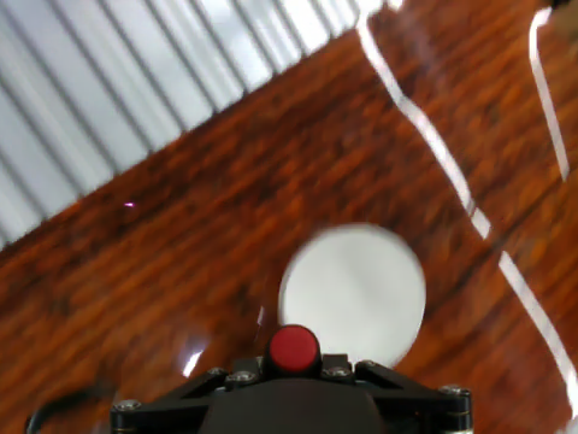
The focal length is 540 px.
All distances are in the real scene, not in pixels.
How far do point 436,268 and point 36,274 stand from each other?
0.440 m

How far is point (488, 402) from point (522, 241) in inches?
8.18

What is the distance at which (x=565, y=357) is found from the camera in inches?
28.35

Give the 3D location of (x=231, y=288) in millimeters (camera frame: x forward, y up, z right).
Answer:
(582, -77, -61)

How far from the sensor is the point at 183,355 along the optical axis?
0.569 m

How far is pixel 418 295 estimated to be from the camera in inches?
22.63

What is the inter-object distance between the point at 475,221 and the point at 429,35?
0.230m

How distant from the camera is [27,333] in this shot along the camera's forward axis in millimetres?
523

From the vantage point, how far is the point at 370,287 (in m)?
0.617

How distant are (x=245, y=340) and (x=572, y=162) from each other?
48.1cm

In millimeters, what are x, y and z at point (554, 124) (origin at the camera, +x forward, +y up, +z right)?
(701, 119, 342)

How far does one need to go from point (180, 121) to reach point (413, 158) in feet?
0.897

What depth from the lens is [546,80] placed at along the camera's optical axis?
0.695 metres

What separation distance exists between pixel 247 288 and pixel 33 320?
0.210m

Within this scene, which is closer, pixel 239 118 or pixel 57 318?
pixel 57 318

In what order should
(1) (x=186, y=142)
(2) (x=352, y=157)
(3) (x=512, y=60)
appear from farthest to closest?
(3) (x=512, y=60) > (2) (x=352, y=157) > (1) (x=186, y=142)

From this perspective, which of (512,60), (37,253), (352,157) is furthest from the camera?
(512,60)

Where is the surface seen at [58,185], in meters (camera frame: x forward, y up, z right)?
(0.530, 0.031, -0.222)

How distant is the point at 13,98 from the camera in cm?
51.8

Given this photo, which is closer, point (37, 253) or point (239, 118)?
point (37, 253)

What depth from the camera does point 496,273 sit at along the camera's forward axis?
68.3 centimetres

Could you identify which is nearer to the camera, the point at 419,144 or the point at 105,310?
the point at 105,310

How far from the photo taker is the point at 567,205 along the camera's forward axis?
71.2cm
